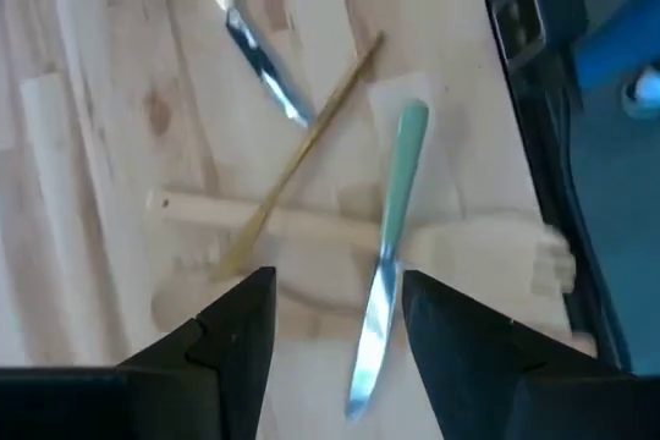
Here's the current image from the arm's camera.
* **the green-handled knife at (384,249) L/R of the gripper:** Right.
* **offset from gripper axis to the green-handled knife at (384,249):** Right 4.7 cm, down 5.5 cm.
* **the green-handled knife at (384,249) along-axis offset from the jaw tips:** 15.3 cm.
